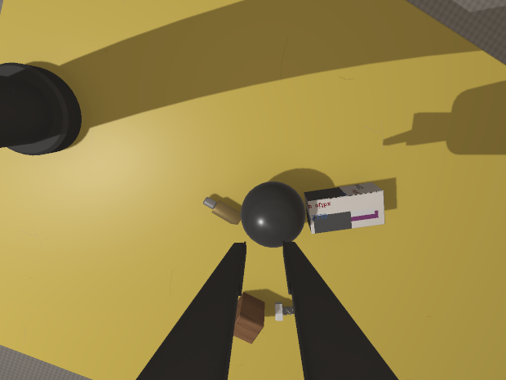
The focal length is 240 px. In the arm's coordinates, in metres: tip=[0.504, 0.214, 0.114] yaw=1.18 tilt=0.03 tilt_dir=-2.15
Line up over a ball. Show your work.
Ball: pixel (272, 214)
Where the gripper would land: (268, 171)
Offset right in the image ~ 0.005 m
Offset up in the image ~ -0.024 m
Image right, in the arm's axes = (cos(yaw), sin(yaw)) = (cos(1.18), sin(1.18)) = (0.381, 0.925)
Image up, in the arm's axes = (-sin(yaw), cos(yaw)) = (-0.925, 0.381)
Move = offset right * image right + offset up * image up = 0.005 * (0.381, 0.925) + (-0.024) * (-0.925, 0.381) = (0.024, -0.005) m
Goal = tip + move = (0.504, 0.214) + (0.024, -0.005) = (0.528, 0.209) m
Length of the move = sqrt(0.024**2 + (-0.005)**2) = 0.025 m
Lined up before the move (within 0.02 m)? 0.025 >= 0.02, so no
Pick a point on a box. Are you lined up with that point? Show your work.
Box: pixel (344, 207)
Where the gripper would land: (268, 171)
Offset right in the image ~ 0.079 m
Offset up in the image ~ -0.032 m
Image right, in the arm's axes = (cos(yaw), sin(yaw)) = (cos(1.18), sin(1.18)) = (0.381, 0.925)
Image up, in the arm's axes = (-sin(yaw), cos(yaw)) = (-0.925, 0.381)
Move = offset right * image right + offset up * image up = 0.079 * (0.381, 0.925) + (-0.032) * (-0.925, 0.381) = (0.060, 0.061) m
Goal = tip + move = (0.504, 0.214) + (0.060, 0.061) = (0.564, 0.275) m
Length of the move = sqrt(0.060**2 + 0.061**2) = 0.086 m
Lined up (within 0.02 m)? 0.086 >= 0.02, so no
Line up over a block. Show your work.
Block: pixel (249, 318)
Where the gripper would land: (268, 171)
Offset right in the image ~ -0.023 m
Offset up in the image ~ -0.165 m
Image right, in the arm's axes = (cos(yaw), sin(yaw)) = (cos(1.18), sin(1.18)) = (0.381, 0.925)
Image up, in the arm's axes = (-sin(yaw), cos(yaw)) = (-0.925, 0.381)
Move = offset right * image right + offset up * image up = -0.023 * (0.381, 0.925) + (-0.165) * (-0.925, 0.381) = (0.144, -0.084) m
Goal = tip + move = (0.504, 0.214) + (0.144, -0.084) = (0.648, 0.130) m
Length of the move = sqrt(0.144**2 + (-0.084)**2) = 0.167 m
Lined up before the move (within 0.02 m)? 0.167 >= 0.02, so no
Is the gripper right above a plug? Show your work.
Plug: pixel (223, 211)
Where the gripper would land: (268, 171)
Offset right in the image ~ -0.050 m
Offset up in the image ~ -0.041 m
Image right, in the arm's axes = (cos(yaw), sin(yaw)) = (cos(1.18), sin(1.18)) = (0.381, 0.925)
Image up, in the arm's axes = (-sin(yaw), cos(yaw)) = (-0.925, 0.381)
Move = offset right * image right + offset up * image up = -0.050 * (0.381, 0.925) + (-0.041) * (-0.925, 0.381) = (0.019, -0.062) m
Goal = tip + move = (0.504, 0.214) + (0.019, -0.062) = (0.523, 0.152) m
Length of the move = sqrt(0.019**2 + (-0.062)**2) = 0.065 m
Lined up (within 0.02 m)? 0.065 >= 0.02, so no
